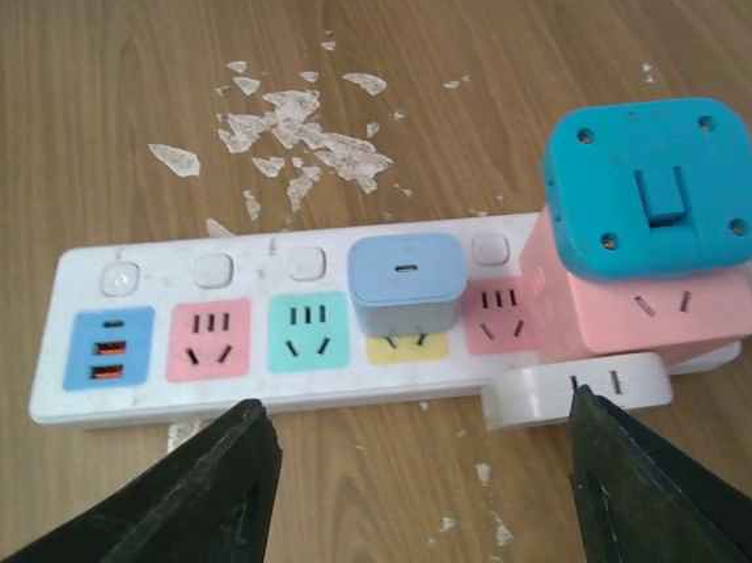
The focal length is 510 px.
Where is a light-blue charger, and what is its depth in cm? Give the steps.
Position in the image: (404, 282)
Opposite edges: (349, 285), (465, 285)
Size in the image = 465 - 349 = 116 px
Real size ~ 4.2 cm
Depth = focal length * real size / size in the image = 510 * 4.2 / 116 = 18.5 cm
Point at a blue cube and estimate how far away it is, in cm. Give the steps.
Position in the image: (655, 191)
Opposite edges: (650, 102), (668, 276)
Size in the image = sqrt((668 - 650)**2 + (276 - 102)**2) = 175 px
Real size ~ 5.7 cm
Depth = focal length * real size / size in the image = 510 * 5.7 / 175 = 16.6 cm
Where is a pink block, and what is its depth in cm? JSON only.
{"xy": [642, 308], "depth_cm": 16.5}
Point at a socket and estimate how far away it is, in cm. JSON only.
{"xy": [328, 386], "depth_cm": 21.0}
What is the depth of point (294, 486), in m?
0.222
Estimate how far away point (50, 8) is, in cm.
33.9
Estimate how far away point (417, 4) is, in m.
0.342
